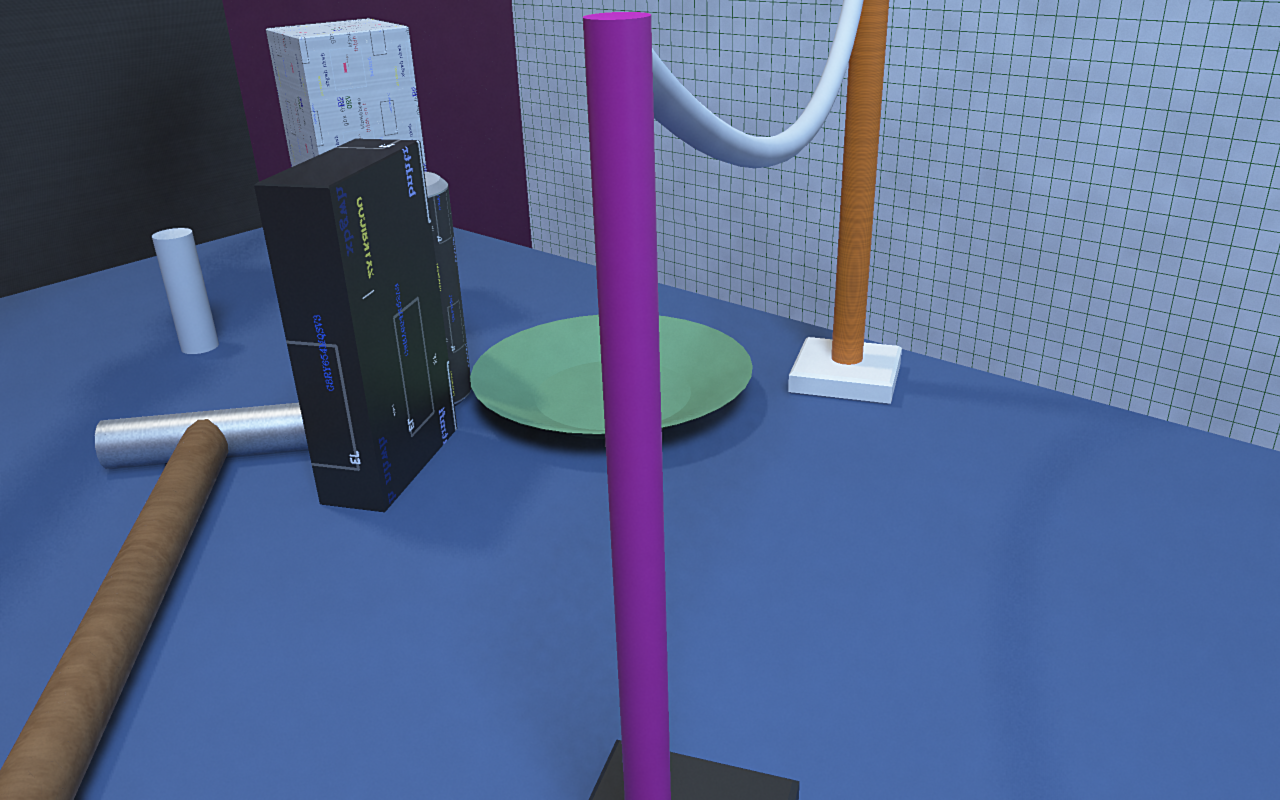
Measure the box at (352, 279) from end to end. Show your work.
Actual size ≈ 17.8 cm
Endpoints: (335, 147), (382, 511)
Size in pixels = √((382 - 335)² + (511 - 147)²) = 367 px
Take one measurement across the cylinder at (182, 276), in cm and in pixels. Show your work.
Actual size ≈ 8.5 cm
Endpoints: (170, 229), (201, 352)
Size in pixels = √((201 - 170)² + (352 - 229)²) = 127 px
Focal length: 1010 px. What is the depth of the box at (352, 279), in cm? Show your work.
Depth = focal length × actual size / size in pixels = 1010 × 17.8 / 367 = 49.0 cm
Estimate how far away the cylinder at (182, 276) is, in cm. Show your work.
Depth = focal length × actual size / size in pixels = 1010 × 8.5 / 127 = 67.6 cm
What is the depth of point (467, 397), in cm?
61.9
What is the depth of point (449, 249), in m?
0.57
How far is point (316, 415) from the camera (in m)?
0.49
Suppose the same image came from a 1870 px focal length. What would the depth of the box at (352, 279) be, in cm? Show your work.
Depth = focal length × actual size / size in pixels = 1870 × 17.8 / 367 = 90.7 cm
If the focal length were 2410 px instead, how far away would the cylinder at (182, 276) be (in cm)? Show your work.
Depth = focal length × actual size / size in pixels = 2410 × 8.5 / 127 = 161.3 cm
